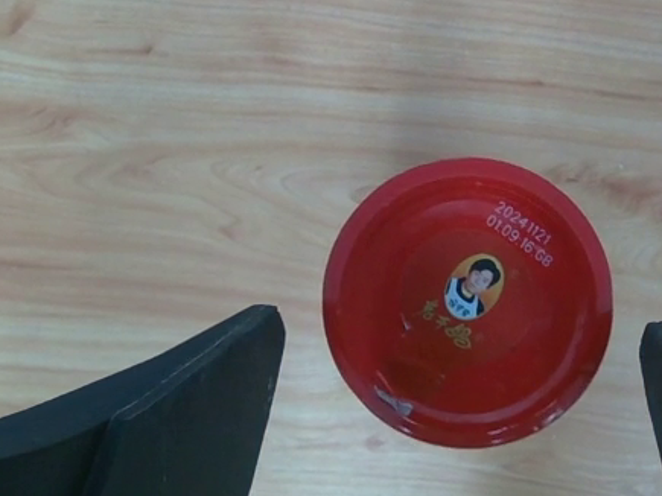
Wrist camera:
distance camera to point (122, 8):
31.1 cm
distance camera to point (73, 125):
31.6 cm
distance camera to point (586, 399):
26.4 cm
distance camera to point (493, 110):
27.4 cm
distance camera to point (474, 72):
27.6 cm
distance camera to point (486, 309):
14.1 cm
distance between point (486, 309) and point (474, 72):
16.4 cm
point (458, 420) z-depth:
14.3 cm
